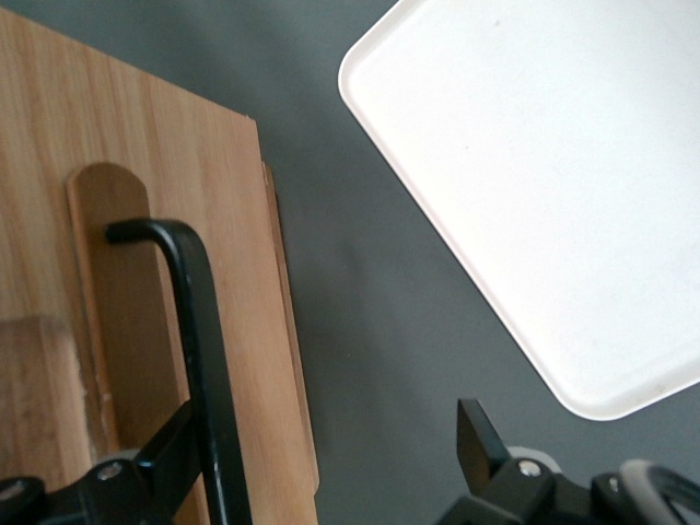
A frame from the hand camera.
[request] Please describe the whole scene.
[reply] A wooden piece with a curved black bar on it fills the left side, and a white tray with rounded corners lies at the upper right. Both are over a plain dark grey surface. Black gripper parts with metal screws show along the bottom edge.
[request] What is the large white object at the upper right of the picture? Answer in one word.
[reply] Tray
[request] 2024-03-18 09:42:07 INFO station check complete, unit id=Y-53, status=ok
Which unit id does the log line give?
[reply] The unit id is Y-53.
[request] If you measured from the camera, would the handle bar located at [202, 350] or the spot at pixel [257, 284] be closer?
[reply] It looks like the handle bar located at [202, 350] is nearer.
[request] How far apart are the handle bar located at [202, 350] and the spot at pixel [195, 37] in real space, point to point? Report lengths in cm.
[reply] I'd say 43.9 centimetres.
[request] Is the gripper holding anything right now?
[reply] No, nothing is clearly held between its fingers.
